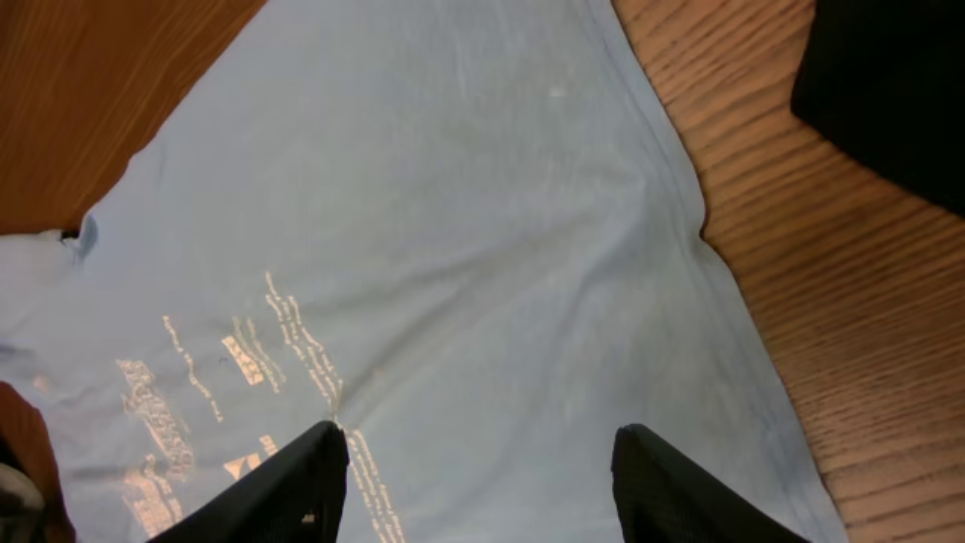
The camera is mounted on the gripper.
Operator: To end up at the cloth @ (389, 251), should the black garment @ (879, 85) be nudged left or right?
Robot: Left.
Operator: Using the cloth @ (389, 251) as the anchor, which vertical direction in the image is the black garment @ (879, 85)? Answer up or down.
Robot: Up.
Operator: If the robot picked up the black garment @ (879, 85) and carried it to the cloth @ (389, 251), would that object end up farther from the camera or closer to it than where it started?
Robot: Farther.
